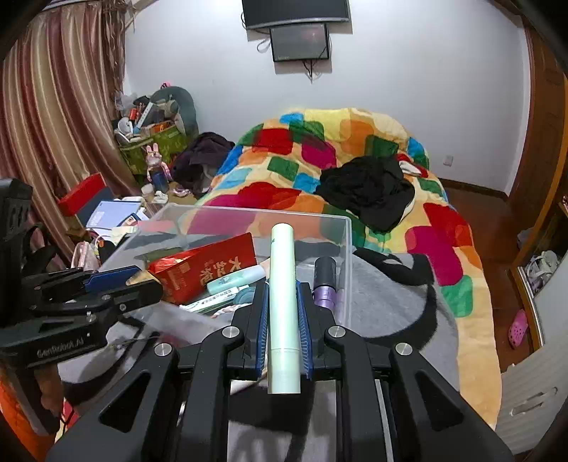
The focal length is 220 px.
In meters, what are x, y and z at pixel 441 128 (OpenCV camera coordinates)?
(1.313, -0.867, 1.251)

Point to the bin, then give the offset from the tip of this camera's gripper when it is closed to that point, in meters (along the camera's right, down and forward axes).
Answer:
(346, 249), offset (0.063, -0.024, 0.071)

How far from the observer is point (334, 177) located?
655 mm

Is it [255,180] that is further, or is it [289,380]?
[255,180]

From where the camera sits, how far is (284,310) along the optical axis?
0.103m

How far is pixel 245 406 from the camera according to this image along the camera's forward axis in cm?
14.6

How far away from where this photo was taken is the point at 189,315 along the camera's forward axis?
0.486 feet

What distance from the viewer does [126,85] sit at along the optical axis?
1.394 meters

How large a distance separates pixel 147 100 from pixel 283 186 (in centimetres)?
179.0

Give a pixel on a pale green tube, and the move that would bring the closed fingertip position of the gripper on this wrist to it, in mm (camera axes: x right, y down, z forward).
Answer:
(283, 302), offset (1, -4, -23)

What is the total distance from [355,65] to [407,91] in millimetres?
430

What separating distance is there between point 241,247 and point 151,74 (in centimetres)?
220.7

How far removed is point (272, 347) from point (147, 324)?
0.675ft

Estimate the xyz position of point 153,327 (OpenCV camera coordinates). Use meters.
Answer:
(-0.147, 0.107, 0.211)

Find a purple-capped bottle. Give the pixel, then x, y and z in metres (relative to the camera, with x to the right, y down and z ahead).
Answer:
[325,281], at (0.050, 0.049, 0.230)

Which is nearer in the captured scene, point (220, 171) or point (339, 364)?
point (339, 364)

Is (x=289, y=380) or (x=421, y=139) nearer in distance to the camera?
(x=289, y=380)

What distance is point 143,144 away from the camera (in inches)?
55.75

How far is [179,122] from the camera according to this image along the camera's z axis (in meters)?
1.513

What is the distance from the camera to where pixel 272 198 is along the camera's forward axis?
547 mm
